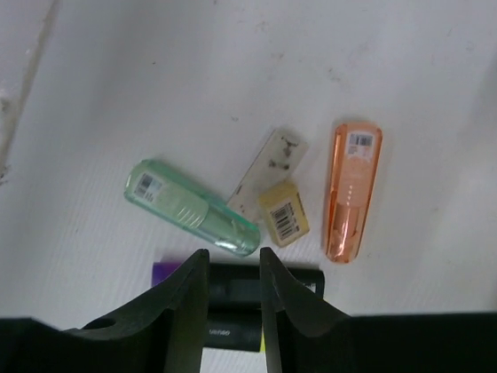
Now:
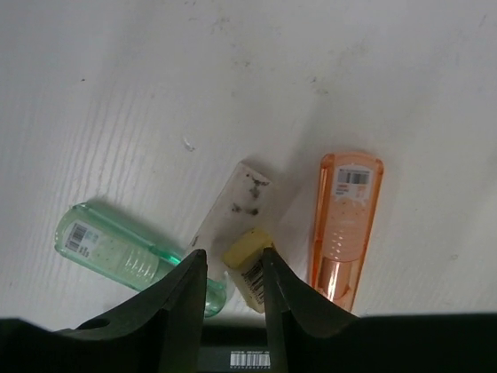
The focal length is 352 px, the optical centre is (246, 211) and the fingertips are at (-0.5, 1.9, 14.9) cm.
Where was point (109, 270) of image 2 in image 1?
[168, 213]
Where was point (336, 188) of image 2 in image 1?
[348, 149]
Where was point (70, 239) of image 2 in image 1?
[139, 186]
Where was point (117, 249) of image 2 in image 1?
[176, 196]
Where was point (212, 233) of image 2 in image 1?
[252, 183]
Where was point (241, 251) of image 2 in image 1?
[274, 197]
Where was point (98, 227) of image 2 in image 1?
[162, 177]
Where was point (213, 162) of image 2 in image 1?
[254, 129]
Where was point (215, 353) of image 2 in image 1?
[250, 285]
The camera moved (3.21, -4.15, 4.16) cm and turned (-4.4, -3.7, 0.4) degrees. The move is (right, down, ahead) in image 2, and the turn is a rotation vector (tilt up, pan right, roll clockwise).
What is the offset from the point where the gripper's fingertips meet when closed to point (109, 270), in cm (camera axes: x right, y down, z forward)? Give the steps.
In image 1: (168, 213)
Lens distortion: small
Without the rotation = (168, 213) rotated by (4.4, 3.7, -0.4) degrees = (191, 187)
Shift in y = 187 - 270 = -83 px
Pixels from centre = 187 - 211 = -24 px
Depth = (focal length · move down - pixels from centre · move ahead) / shift = (352 · (-4.15) - (-24) · 4.16) / (-83) = (-1460.8 - (-99.84)) / (-83) = -1360.96 / (-83) = 16.4 cm
Right of the camera = (x - centre x) · depth / focal length = (109 - 246) · 16.4 / 352 = -6.4 cm
Down from the camera = (y - centre y) · depth / focal length = (270 - 211) · 16.4 / 352 = 2.7 cm
Offset = (right, down, depth) - fingertips = (-6.4, 2.7, 16.4) - (-0.5, 1.9, 14.9) = (-5.9, 0.8, 1.5) cm
Between the fingers? no
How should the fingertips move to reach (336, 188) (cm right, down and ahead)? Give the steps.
In image 1: (348, 149)
Lens distortion: small
Without the rotation = (348, 149) rotated by (4.4, 3.7, -0.4) degrees = (375, 118)
Shift in y = 118 - 188 = -70 px
Pixels from centre = 118 - 211 = -93 px
Depth = (focal length · move down - pixels from centre · move ahead) / shift = (352 · (-4.15) - (-93) · 4.16) / (-70) = (-1460.8 - (-386.88)) / (-70) = -1073.92 / (-70) = 15.3 cm
Right of the camera = (x - centre x) · depth / focal length = (336 - 246) · 15.3 / 352 = 3.9 cm
Down from the camera = (y - centre y) · depth / focal length = (188 - 211) · 15.3 / 352 = -1.0 cm
Offset = (right, down, depth) - fingertips = (3.9, -1.0, 15.3) - (-0.5, 1.9, 14.9) = (4.4, -2.9, 0.4) cm
Between the fingers? no
